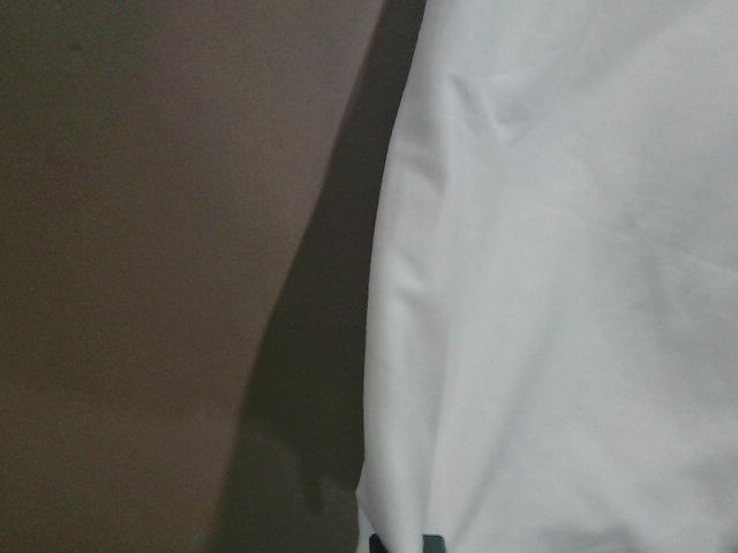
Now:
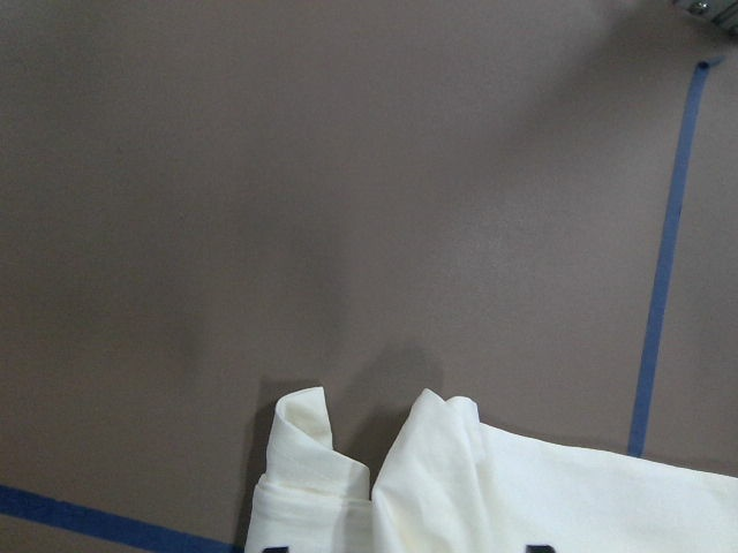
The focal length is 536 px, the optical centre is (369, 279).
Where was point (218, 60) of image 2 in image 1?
out of view
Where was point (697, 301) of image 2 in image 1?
out of view
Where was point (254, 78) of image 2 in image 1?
out of view
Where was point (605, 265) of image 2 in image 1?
out of view
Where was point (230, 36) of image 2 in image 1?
out of view
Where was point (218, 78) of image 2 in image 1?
out of view
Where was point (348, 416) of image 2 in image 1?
out of view
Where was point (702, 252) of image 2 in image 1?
out of view
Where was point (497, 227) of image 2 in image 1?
out of view
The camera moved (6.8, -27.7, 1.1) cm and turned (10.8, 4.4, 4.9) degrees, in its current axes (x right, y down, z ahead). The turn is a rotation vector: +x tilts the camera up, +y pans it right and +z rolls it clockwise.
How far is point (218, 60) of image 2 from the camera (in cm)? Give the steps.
Same point in image 1: out of view, so can't triangulate
Depth by eye ≈ 26.2 cm
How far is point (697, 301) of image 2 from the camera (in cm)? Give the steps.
Same point in image 1: out of view, so can't triangulate
Depth by eye ≈ 31.2 cm
